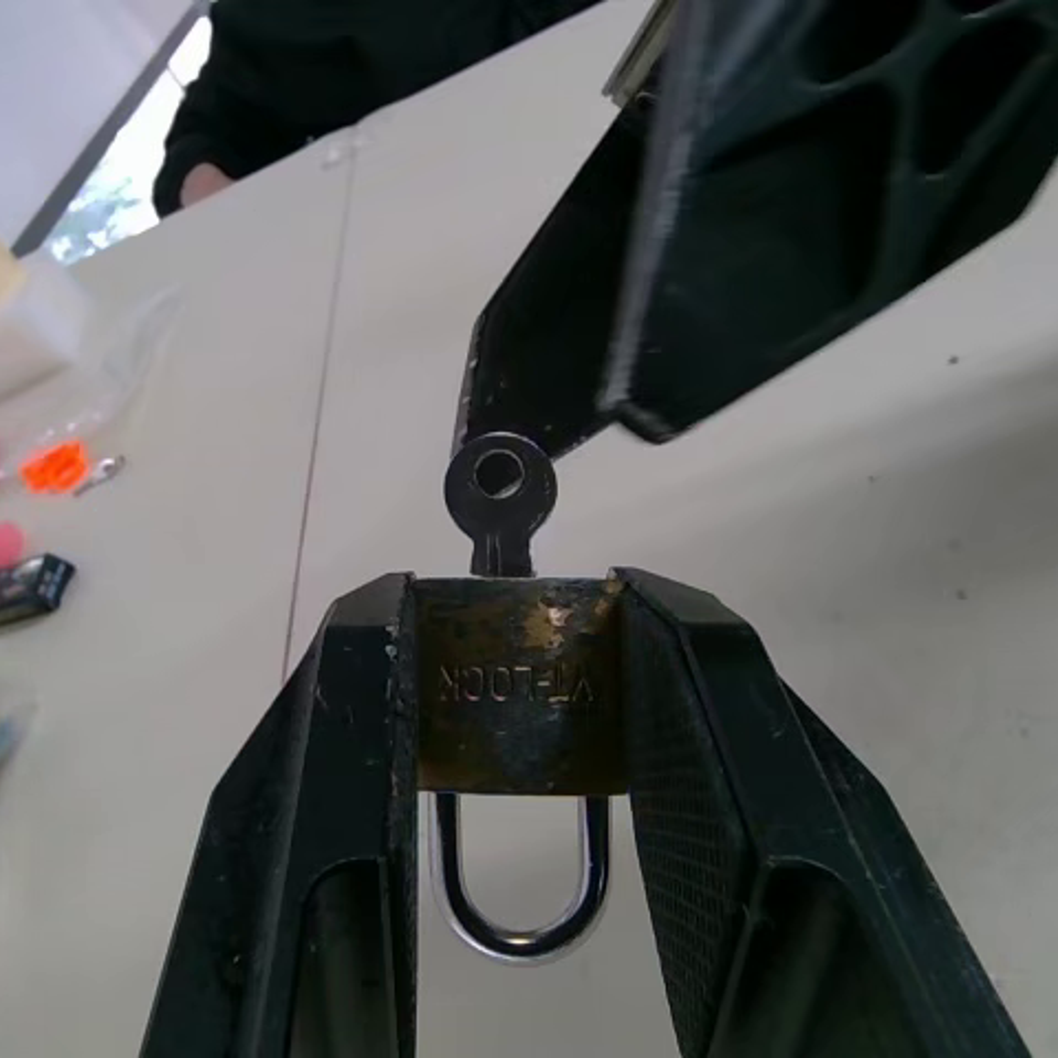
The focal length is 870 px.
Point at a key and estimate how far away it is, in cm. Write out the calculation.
Pixel: (499, 486)
Endpoints: (446, 504), (554, 504)
Apparent span = 554 - 446 = 108 px
Physical span ≈ 1.3 cm
Distance = focal length × physical span / apparent span = 870 × 1.3 / 108 = 10.5 cm
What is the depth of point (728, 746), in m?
0.064
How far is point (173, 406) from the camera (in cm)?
45.8
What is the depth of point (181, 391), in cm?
46.5
